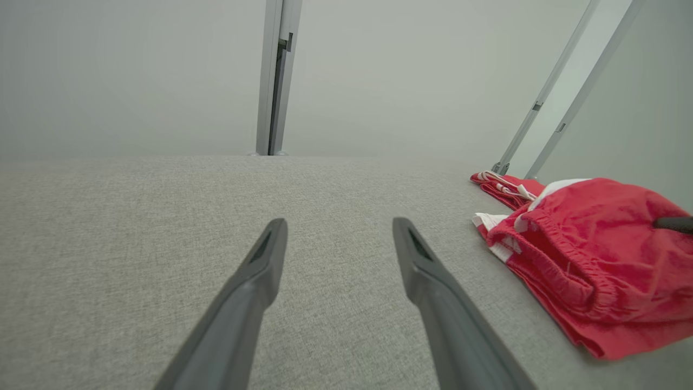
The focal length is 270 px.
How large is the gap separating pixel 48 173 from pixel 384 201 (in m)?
0.32

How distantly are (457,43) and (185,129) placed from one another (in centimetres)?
72.6

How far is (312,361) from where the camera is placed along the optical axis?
0.453 feet

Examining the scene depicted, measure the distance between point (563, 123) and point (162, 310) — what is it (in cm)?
123.8

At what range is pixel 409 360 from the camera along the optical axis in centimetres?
15.2

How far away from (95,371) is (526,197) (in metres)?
0.45

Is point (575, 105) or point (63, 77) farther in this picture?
point (575, 105)

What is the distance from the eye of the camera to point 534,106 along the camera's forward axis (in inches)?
39.96

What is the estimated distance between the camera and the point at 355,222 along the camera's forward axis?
25.1cm

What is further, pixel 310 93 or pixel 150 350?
pixel 310 93

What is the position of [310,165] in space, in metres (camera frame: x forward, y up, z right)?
(0.359, 0.056, -0.049)

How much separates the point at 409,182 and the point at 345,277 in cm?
22.1

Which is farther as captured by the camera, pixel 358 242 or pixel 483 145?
pixel 483 145

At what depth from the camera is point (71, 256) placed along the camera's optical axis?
0.15 m

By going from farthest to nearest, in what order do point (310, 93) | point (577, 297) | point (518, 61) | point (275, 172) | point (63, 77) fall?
point (518, 61), point (310, 93), point (63, 77), point (275, 172), point (577, 297)

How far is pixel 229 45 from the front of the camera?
0.49m

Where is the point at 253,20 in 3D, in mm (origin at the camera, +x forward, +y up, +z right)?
(488, 351, -175)

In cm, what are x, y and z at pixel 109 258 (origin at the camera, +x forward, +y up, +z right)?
(15.9, -3.2, -14.6)

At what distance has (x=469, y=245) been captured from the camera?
0.874ft

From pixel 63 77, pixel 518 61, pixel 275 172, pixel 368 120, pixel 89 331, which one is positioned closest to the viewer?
pixel 89 331

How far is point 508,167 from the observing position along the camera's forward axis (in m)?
1.15

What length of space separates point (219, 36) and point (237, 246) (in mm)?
473

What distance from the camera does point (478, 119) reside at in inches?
37.16
